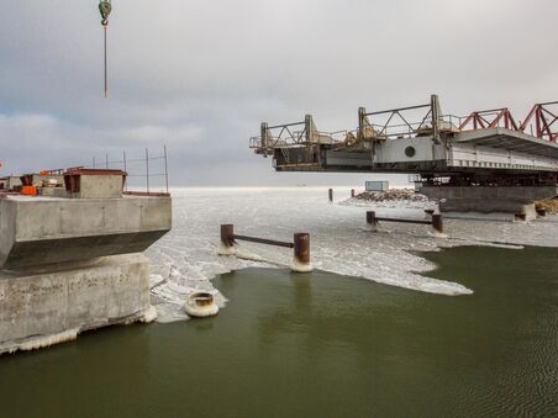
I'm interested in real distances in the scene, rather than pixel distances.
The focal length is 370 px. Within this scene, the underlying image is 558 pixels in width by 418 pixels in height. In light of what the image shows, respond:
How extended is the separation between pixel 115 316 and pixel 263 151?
53.9 ft

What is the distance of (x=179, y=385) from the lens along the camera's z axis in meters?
6.32

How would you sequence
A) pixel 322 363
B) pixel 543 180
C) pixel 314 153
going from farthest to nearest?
pixel 543 180 > pixel 314 153 > pixel 322 363

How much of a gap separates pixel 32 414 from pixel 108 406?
1.09 metres

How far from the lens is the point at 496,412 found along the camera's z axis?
5585 millimetres

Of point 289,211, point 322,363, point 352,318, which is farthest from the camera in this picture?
point 289,211

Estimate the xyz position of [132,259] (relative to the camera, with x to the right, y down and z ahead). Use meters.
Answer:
(-3.69, 1.27, 9.14)

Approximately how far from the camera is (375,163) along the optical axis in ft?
70.0

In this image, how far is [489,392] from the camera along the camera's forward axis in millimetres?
6084

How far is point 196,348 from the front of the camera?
7.71 m

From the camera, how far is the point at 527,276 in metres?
13.7

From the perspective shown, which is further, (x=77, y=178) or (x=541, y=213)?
(x=541, y=213)

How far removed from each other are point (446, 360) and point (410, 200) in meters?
57.2

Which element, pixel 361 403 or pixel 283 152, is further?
pixel 283 152

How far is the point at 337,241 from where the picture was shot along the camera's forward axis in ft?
71.3

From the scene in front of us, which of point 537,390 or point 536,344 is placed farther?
point 536,344

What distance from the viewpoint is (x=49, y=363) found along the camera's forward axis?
6976 millimetres

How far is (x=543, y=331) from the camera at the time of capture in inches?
339

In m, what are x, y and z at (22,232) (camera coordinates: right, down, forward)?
(-4.67, 0.43, 6.57)

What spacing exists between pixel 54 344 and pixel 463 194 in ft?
121

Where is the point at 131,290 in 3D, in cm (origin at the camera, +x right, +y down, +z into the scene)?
(-357, 197, 878)

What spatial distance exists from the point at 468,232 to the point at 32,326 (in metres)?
26.0

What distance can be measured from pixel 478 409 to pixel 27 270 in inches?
345
